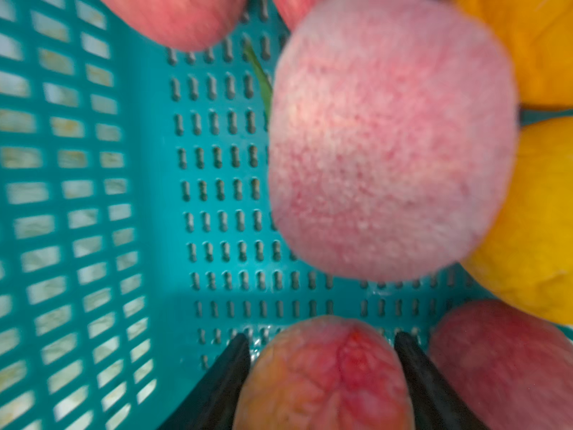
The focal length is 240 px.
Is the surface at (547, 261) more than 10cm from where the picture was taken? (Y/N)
N

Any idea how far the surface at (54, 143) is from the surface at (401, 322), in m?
0.162m

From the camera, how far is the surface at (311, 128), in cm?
4.9cm

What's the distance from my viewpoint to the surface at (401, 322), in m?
0.123m

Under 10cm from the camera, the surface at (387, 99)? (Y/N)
Y

